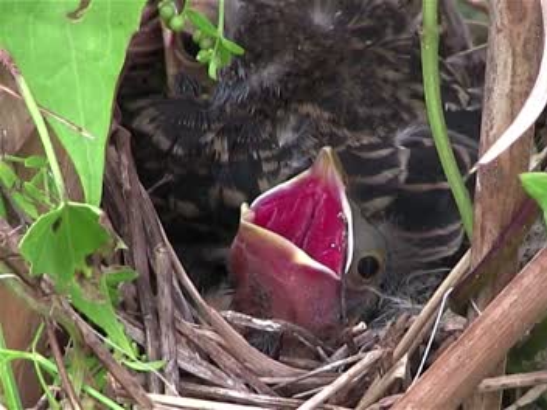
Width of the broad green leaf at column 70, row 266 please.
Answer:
0.014 meters.
